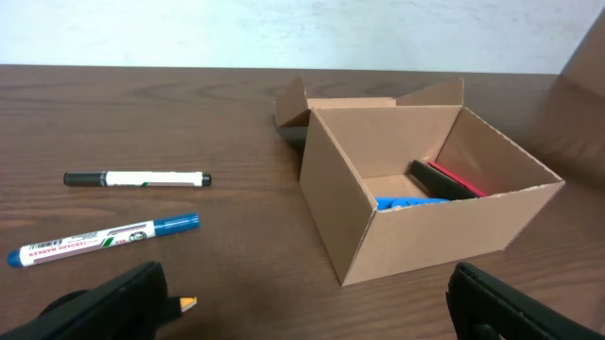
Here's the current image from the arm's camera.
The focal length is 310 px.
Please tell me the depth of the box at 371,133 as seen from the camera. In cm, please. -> 34.1
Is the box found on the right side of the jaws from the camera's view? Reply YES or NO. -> YES
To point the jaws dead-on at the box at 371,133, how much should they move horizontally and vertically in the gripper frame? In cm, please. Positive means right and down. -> [7.3, 4.1]
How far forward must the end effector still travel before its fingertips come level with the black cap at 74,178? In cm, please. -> 19.6
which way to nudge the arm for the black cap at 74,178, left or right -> left
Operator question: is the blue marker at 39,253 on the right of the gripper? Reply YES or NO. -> NO
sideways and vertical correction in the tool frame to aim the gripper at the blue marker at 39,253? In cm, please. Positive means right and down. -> [-20.5, 8.9]
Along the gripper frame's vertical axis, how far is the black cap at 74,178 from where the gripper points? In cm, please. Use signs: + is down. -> 6.8
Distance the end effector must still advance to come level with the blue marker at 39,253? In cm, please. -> 11.2
